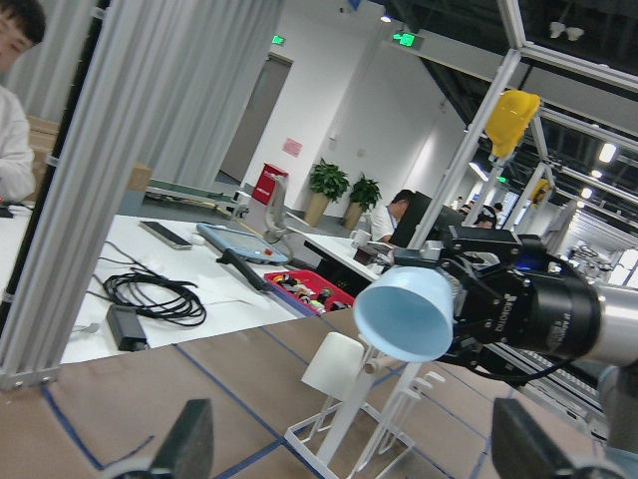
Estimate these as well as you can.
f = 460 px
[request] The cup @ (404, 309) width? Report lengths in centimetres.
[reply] 8.9 cm, roughly.
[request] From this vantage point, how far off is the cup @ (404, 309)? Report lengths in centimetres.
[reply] Roughly 43.0 cm.
